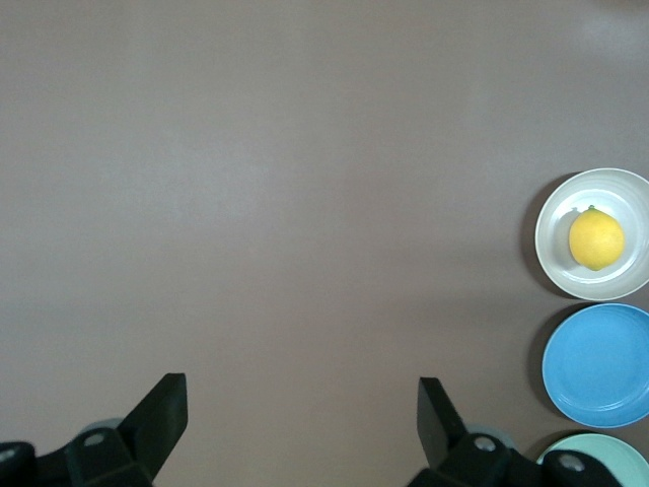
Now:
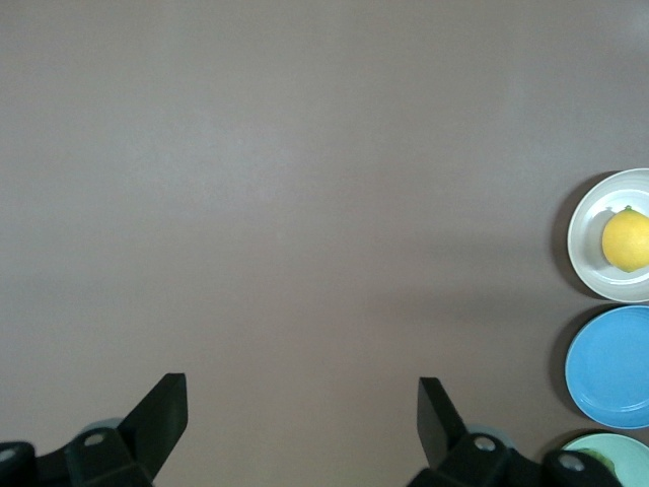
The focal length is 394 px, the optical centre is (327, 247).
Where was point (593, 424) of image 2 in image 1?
[574, 424]
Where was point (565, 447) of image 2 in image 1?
[551, 448]
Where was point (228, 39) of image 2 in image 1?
[193, 61]
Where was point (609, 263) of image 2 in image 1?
[578, 262]
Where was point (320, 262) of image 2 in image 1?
[294, 274]
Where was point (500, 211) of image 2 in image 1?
[468, 216]
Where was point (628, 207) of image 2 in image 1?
[591, 207]
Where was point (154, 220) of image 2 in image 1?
[128, 241]
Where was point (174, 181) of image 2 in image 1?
[147, 201]
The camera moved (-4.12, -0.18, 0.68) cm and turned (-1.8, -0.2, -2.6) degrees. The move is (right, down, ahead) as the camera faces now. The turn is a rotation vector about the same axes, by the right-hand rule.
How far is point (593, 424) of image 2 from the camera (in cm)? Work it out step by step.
In image 1: (574, 424)
Lens distortion: small
Without the rotation = (574, 424) rotated by (1.8, 0.2, 2.6) degrees = (565, 421)
Parallax in x = 565 - 593 = -28 px
Pixels from centre = 565 - 327 = 238 px
Depth = (focal length * move right - pixels from centre * move ahead) / parallax = (394 * (-4.12) - 238 * 0.68) / (-28) = (-1623.28 - 161.84) / (-28) = -1785.12 / (-28) = 63.8 cm
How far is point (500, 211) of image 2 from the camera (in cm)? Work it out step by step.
In image 1: (468, 216)
Lens distortion: small
Without the rotation = (468, 216) rotated by (1.8, 0.2, 2.6) degrees = (471, 210)
Parallax in x = 471 - 500 = -29 px
Pixels from centre = 471 - 327 = 144 px
Depth = (focal length * move right - pixels from centre * move ahead) / parallax = (394 * (-4.12) - 144 * 0.68) / (-29) = (-1623.28 - 97.92) / (-29) = -1721.2 / (-29) = 59.4 cm
